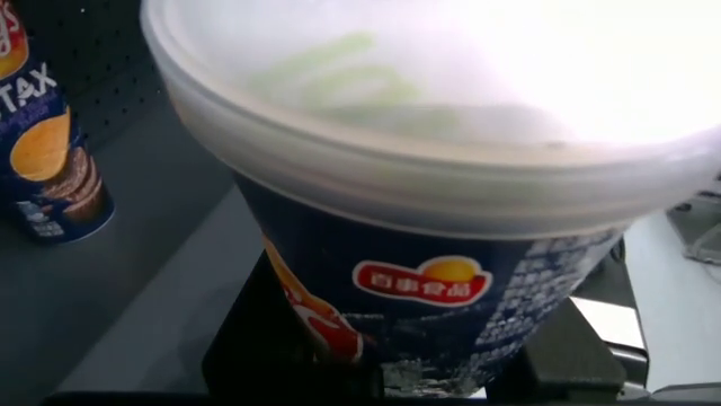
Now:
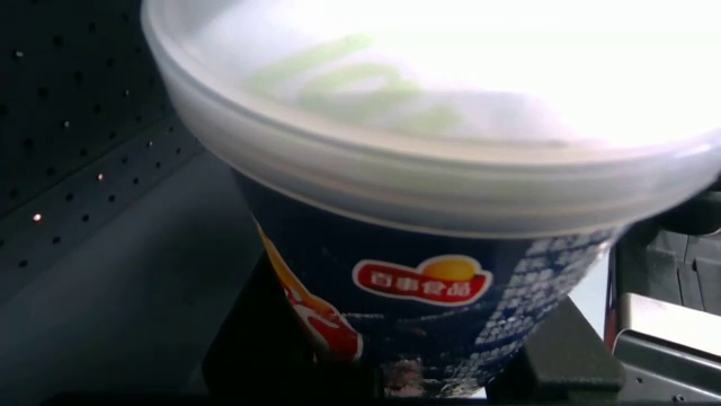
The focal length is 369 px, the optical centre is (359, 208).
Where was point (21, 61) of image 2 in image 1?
out of view
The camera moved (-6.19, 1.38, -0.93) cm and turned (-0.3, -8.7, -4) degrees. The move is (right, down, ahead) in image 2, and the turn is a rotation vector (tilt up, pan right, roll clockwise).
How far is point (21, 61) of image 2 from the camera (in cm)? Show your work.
In image 1: out of view, so can't triangulate
Estimated depth ≈ 22.2 cm
